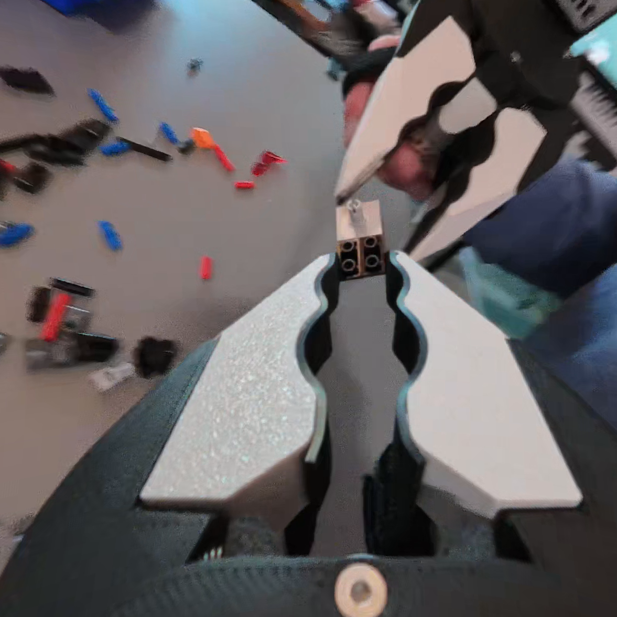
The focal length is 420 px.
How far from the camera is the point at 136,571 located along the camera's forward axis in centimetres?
5.9

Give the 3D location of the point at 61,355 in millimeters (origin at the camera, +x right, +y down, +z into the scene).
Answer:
(-102, 19, 197)

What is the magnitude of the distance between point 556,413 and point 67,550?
0.079 m

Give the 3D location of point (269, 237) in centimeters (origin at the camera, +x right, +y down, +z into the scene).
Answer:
(-2.4, -5.2, 31.1)

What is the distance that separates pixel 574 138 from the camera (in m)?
0.717

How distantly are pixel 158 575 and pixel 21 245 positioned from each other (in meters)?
0.208

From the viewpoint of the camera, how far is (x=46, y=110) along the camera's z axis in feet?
0.875

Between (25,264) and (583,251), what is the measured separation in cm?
37.6

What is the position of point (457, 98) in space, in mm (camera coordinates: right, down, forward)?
(77, -106, 201)

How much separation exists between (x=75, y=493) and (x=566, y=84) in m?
0.247

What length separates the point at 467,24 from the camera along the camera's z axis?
0.589ft

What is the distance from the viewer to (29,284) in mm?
213

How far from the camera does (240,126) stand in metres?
0.360

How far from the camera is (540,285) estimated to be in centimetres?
36.9

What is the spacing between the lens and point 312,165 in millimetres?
389

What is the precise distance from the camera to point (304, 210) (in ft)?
1.145
